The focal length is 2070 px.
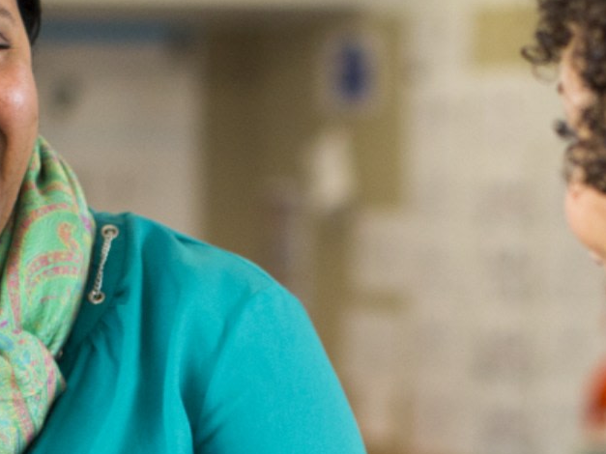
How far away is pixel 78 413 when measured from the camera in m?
1.68

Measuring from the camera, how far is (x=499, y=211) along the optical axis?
7652mm

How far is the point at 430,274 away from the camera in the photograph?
26.6ft

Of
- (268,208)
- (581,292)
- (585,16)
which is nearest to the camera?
(585,16)

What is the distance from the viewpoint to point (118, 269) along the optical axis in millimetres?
1750

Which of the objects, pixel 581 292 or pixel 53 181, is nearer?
pixel 53 181

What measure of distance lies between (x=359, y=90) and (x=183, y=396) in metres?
6.84

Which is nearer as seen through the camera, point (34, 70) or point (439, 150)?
point (34, 70)

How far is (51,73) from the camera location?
30.0 ft

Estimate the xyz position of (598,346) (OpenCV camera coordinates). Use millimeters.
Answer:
(1025, 414, 7149)

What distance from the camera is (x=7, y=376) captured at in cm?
164

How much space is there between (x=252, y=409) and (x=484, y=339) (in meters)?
6.20

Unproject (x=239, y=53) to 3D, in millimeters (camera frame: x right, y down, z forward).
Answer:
(-292, -793, 9466)

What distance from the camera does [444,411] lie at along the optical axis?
26.5ft

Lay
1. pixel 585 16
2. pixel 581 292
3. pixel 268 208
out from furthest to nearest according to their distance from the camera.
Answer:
pixel 268 208
pixel 581 292
pixel 585 16

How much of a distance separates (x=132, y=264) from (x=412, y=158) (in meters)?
6.45

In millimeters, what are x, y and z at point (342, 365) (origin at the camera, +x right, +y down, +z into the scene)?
(167, 585, 8700)

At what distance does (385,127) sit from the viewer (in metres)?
8.32

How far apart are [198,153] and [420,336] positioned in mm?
1765

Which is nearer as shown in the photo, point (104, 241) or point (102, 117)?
point (104, 241)

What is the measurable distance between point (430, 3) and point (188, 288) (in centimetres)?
636

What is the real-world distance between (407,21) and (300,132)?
971mm

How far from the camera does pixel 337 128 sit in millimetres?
8651
